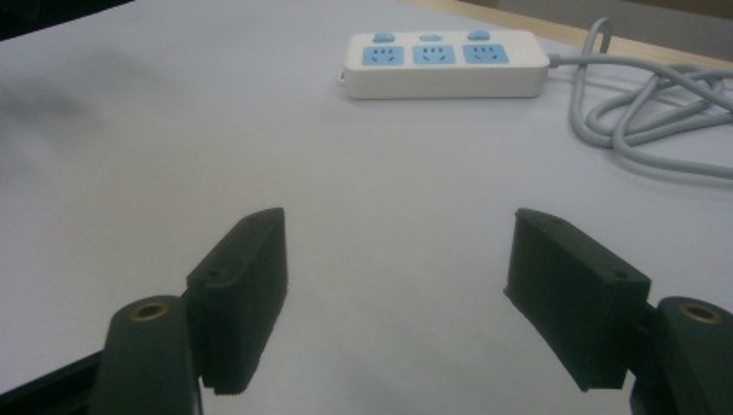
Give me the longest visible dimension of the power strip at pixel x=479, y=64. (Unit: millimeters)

~163 millimeters

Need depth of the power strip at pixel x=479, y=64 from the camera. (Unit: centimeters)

~29.9 centimeters

